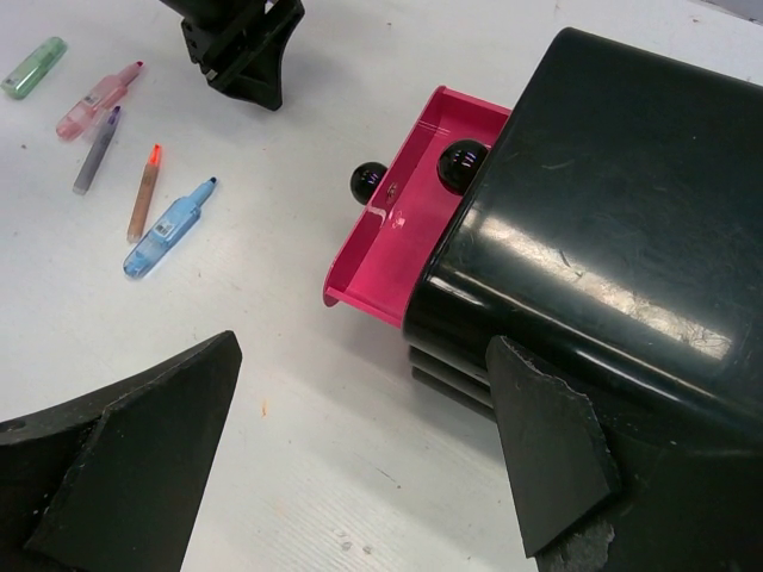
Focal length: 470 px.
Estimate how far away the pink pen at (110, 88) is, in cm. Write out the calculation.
Real size: about 11.6 cm
Edges: (61, 138), (138, 61)
Apparent size = sqrt((138 - 61)^2 + (138 - 61)^2) = 109 px
Distance = focal length * real size / apparent size = 470 * 11.6 / 109 = 50.0 cm
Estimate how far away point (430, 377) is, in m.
0.32
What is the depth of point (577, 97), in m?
0.22
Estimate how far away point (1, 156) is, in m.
0.49
